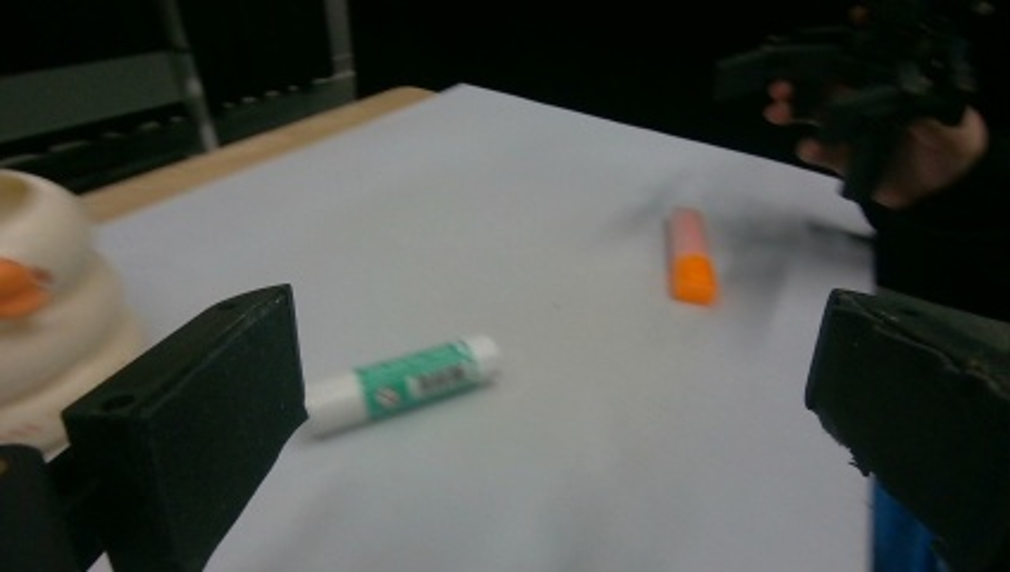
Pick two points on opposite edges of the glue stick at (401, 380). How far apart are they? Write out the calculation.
True size ≈ 2.5 cm
Opposite edges: (394, 358), (410, 408)
Size in the image = √((410 - 394)² + (408 - 358)²) = 52 px
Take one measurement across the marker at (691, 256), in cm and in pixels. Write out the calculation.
True size ≈ 2.9 cm
Opposite edges: (668, 256), (711, 256)
Size in the image = 711 - 668 = 43 px
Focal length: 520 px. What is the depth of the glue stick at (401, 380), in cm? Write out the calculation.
Distance = focal length · true size / size in the image = 520 · 2.5 / 52 = 25.0 cm
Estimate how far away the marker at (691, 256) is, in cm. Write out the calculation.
Distance = focal length · true size / size in the image = 520 · 2.9 / 43 = 35.1 cm
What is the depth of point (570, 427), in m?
0.260
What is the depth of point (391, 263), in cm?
36.1
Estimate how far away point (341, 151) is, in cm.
50.4
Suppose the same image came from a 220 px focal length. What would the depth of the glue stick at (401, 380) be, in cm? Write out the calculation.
Distance = focal length · true size / size in the image = 220 · 2.5 / 52 = 10.6 cm
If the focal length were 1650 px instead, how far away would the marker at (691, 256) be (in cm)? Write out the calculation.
Distance = focal length · true size / size in the image = 1650 · 2.9 / 43 = 111.3 cm
